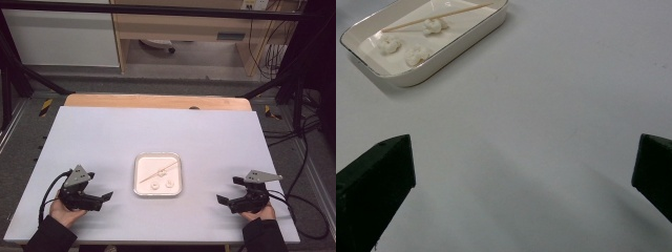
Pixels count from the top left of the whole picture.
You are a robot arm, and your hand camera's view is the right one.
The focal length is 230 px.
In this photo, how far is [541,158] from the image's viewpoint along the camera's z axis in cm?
12.9

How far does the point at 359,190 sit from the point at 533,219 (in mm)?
77

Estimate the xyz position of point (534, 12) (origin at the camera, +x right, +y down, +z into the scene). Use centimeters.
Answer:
(3.1, -11.5, 23.2)

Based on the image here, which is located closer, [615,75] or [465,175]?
[465,175]

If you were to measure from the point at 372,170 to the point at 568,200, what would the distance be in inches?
3.44

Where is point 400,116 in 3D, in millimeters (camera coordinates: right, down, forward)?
(-80, -8, 175)

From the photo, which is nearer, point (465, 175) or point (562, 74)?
point (465, 175)

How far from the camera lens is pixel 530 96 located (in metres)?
0.161

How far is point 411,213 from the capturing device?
0.404ft

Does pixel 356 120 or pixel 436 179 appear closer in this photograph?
pixel 436 179

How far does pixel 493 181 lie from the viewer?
12.6 cm

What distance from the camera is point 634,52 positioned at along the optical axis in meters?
0.169

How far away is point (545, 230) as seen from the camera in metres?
0.106

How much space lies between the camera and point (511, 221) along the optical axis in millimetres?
111

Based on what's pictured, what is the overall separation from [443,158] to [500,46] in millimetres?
118

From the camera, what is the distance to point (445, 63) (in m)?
0.201

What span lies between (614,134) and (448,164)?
0.099 metres
